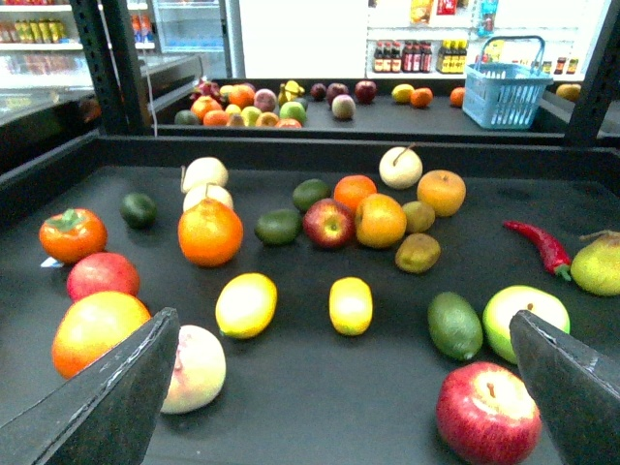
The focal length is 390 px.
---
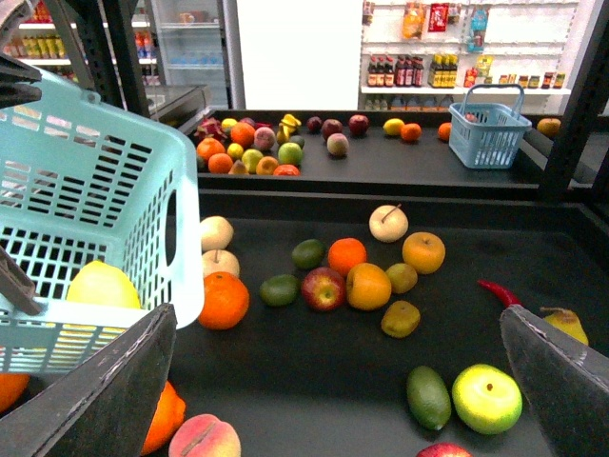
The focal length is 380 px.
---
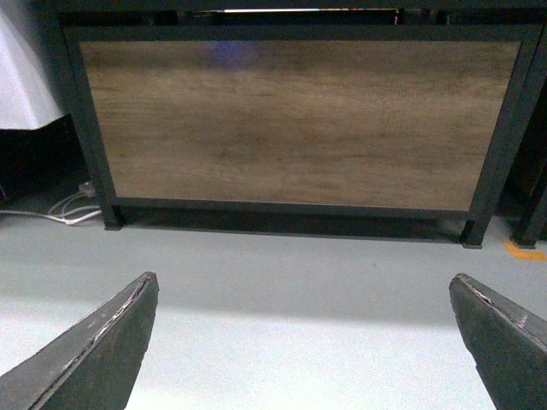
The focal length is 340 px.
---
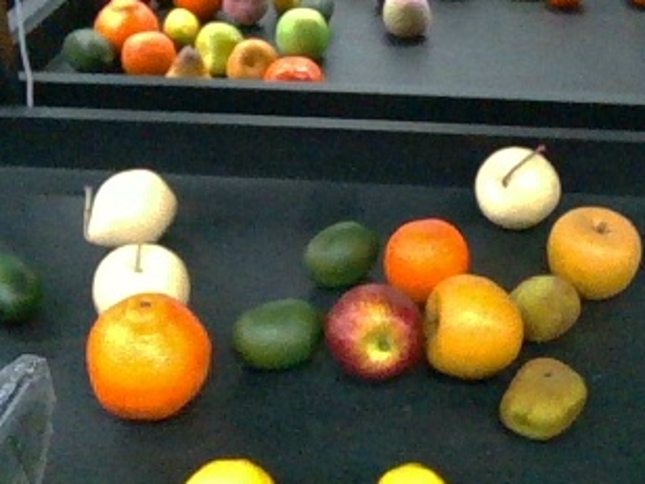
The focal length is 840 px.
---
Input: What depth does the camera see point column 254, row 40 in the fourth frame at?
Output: approximately 51.3 inches
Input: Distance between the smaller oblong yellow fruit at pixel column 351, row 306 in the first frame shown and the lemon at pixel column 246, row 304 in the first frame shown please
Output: approximately 5.0 inches
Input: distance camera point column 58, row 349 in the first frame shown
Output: approximately 15.1 inches
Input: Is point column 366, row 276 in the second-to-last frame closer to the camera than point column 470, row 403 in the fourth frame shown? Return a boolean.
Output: false
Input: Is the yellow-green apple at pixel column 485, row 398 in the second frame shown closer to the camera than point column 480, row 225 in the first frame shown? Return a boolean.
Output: true
